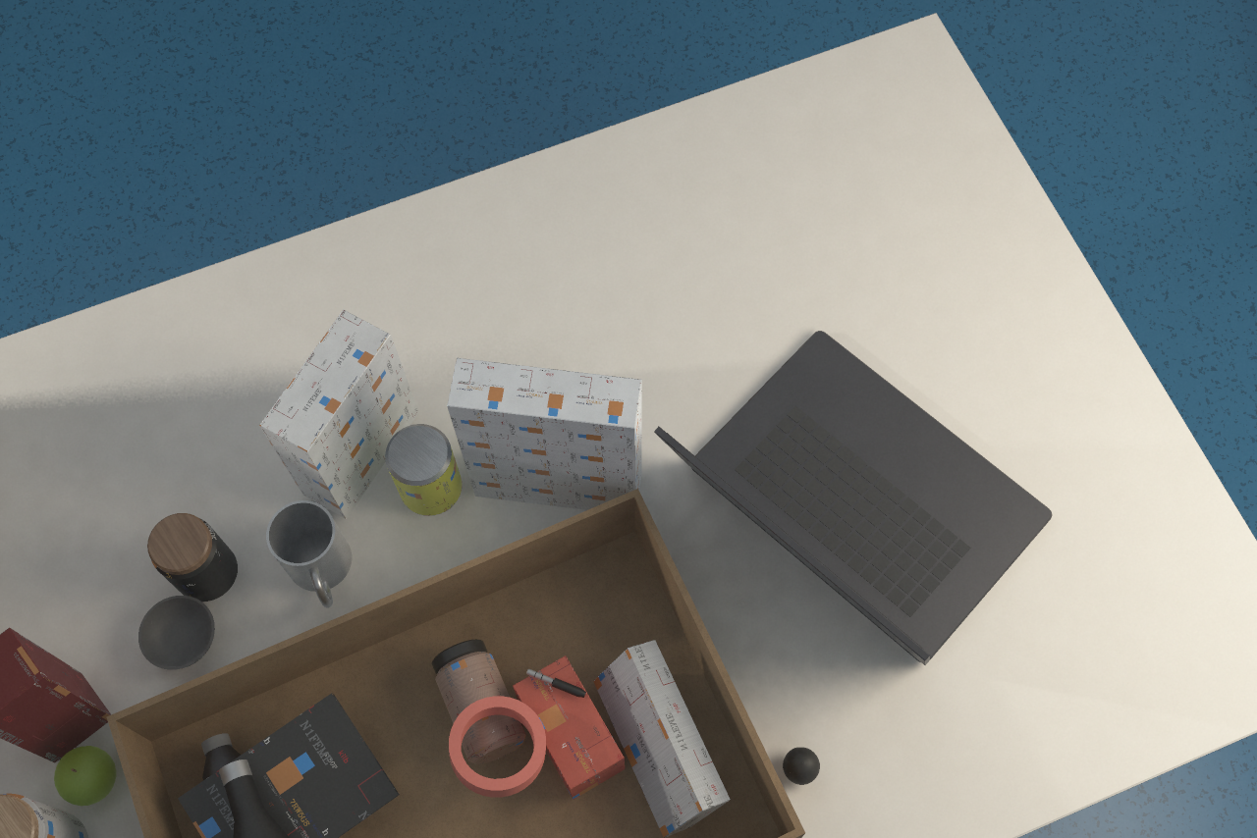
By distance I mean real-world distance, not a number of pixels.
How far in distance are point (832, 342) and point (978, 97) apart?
0.424 meters

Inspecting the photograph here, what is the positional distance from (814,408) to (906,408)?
11.0 cm

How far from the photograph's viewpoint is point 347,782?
1.509 metres

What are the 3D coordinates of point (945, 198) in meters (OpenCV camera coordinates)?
(0.406, -0.283, 1.857)

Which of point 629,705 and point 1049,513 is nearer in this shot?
point 629,705

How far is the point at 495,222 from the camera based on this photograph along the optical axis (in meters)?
1.850

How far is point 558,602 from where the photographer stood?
5.418 feet

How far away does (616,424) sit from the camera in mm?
1447

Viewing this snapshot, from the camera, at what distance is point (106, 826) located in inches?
61.49

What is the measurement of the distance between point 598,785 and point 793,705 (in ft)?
0.765

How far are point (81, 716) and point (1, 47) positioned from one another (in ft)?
5.393

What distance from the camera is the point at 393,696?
1.611 metres

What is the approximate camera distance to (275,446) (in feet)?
5.117

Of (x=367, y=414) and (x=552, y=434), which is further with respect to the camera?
(x=367, y=414)

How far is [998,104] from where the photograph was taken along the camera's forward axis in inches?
103.72

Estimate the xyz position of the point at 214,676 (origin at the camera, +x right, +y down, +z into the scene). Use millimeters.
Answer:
(-429, 267, 1503)

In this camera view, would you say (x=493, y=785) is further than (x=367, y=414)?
No
